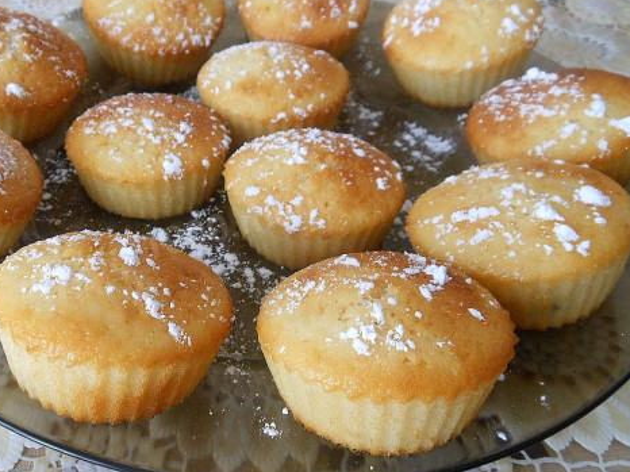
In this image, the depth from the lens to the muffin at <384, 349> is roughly 28.7 cm.
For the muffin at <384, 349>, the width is 7.0 cm.
